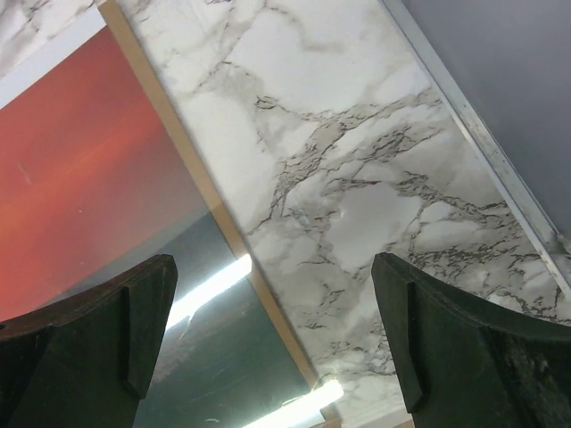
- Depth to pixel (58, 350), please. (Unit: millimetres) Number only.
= 73
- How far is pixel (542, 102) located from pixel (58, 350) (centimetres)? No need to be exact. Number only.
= 21
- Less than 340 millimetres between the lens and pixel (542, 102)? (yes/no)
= yes
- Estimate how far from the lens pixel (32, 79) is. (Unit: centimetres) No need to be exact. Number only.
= 24
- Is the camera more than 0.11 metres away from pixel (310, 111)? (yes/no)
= yes
